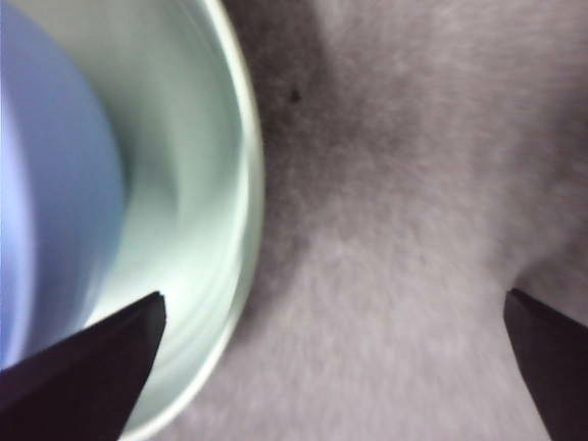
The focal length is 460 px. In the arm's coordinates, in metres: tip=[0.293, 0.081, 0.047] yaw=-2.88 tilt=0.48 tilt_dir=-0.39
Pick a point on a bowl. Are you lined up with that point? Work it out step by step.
Bowl: at (41, 186)
Going straight down, the gripper lands at: (363, 284)
Gap right in the picture ≈ -0.060 m
Gap up in the picture ≈ 0.032 m
Picture right, in the arm's axes = (cos(yaw), sin(yaw)) = (cos(-2.88), sin(-2.88)) = (-0.966, -0.259)
Picture up, in the arm's axes = (-sin(yaw), cos(yaw)) = (0.259, -0.966)
Move = gap right · picture right + gap up · picture up = -0.060 · (-0.966, -0.259) + 0.032 · (0.259, -0.966) = (0.066, -0.015) m
Target = tip + move = (0.293, 0.081) + (0.066, -0.015) = (0.359, 0.066) m
Length of the move = √(0.066² + (-0.015)²) = 0.068 m
Lined up (within 0.02 m)? 0.068 ≥ 0.02, so no
